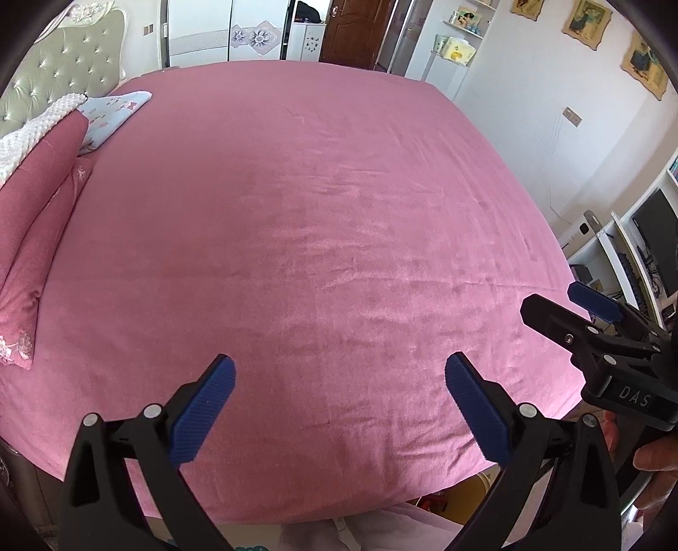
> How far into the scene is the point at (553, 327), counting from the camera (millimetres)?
Approx. 101 millimetres.
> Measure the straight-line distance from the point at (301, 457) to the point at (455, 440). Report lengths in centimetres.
Approx. 25.2 centimetres.
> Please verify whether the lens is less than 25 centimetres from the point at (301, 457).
No.
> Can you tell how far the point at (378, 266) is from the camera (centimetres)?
Approx. 49.6 centimetres.
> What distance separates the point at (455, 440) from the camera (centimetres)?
Approx. 34.8 centimetres.
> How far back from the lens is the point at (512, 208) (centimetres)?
Approx. 72.2 centimetres.
